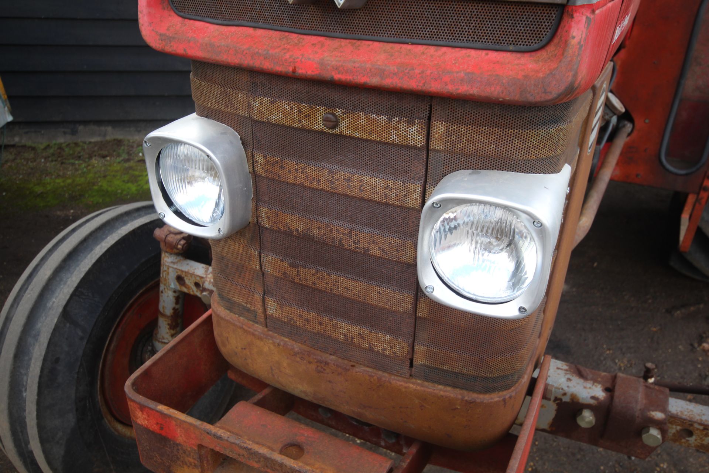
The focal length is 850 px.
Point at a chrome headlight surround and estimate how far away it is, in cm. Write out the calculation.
Position in the image: (513, 198)
Edge pixels: (435, 299), (566, 164)
Size in pixels = √((566 − 435)² + (299 − 164)²) = 188 px
True size ≈ 22.2 cm
Distance from the camera = focal length × true size ÷ size in pixels = 850 × 22.2 ÷ 188 = 100.4 cm
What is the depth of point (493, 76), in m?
0.977
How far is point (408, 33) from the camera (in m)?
1.025
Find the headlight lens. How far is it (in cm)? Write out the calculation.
Position in the image: (483, 252)
Edge pixels: (436, 223), (531, 280)
Size in pixels = √((531 − 436)² + (280 − 223)²) = 111 px
True size ≈ 13.6 cm
Distance from the camera = focal length × true size ÷ size in pixels = 850 × 13.6 ÷ 111 = 104.1 cm
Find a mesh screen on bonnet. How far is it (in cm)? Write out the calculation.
Position in the image: (368, 218)
Edge pixels: (195, 61), (524, 365)
Size in pixels = √((524 − 195)² + (365 − 61)²) = 448 px
True size ≈ 61.4 cm
Distance from the camera = focal length × true size ÷ size in pixels = 850 × 61.4 ÷ 448 = 116.5 cm
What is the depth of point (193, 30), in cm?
115.7
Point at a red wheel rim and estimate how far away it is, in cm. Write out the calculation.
Position in the image: (133, 347)
Edge pixels: (104, 415), (158, 282)
Size in pixels = √((158 − 104)² + (415 − 282)²) = 144 px
True size ≈ 28.9 cm
Distance from the camera = focal length × true size ÷ size in pixels = 850 × 28.9 ÷ 144 = 170.6 cm
